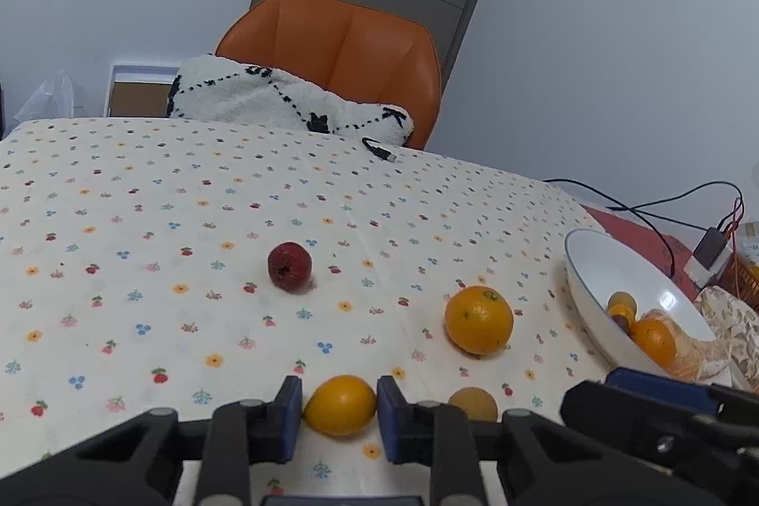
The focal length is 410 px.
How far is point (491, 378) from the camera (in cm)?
21.8
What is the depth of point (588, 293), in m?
0.247
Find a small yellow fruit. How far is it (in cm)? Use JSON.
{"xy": [341, 404], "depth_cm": 15.6}
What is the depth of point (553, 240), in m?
0.402
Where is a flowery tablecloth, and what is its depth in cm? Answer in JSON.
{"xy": [70, 229], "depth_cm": 21.5}
